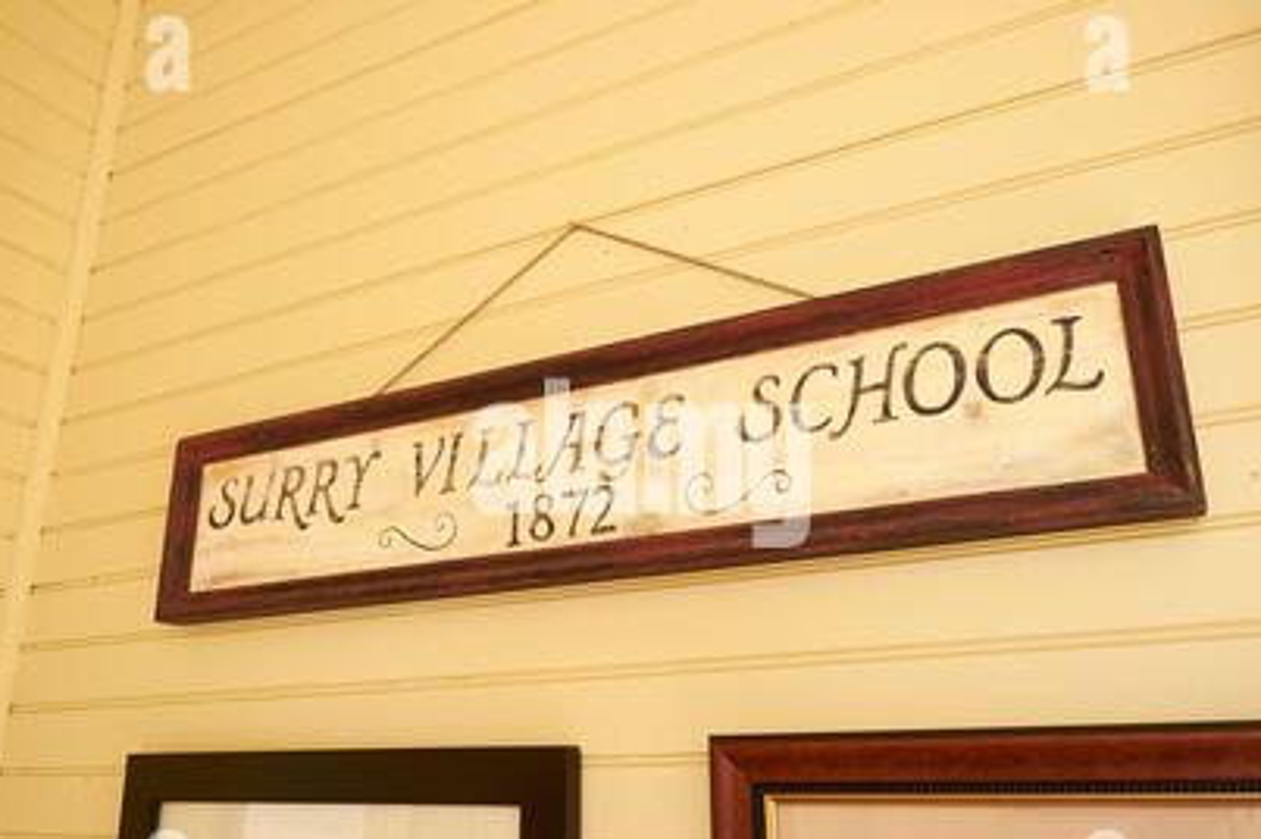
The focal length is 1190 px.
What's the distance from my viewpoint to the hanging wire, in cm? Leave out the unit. 121.4
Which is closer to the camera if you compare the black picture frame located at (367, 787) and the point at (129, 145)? black picture frame located at (367, 787)
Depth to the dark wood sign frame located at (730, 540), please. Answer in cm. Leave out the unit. 99.6
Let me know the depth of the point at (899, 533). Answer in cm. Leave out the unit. 94.0
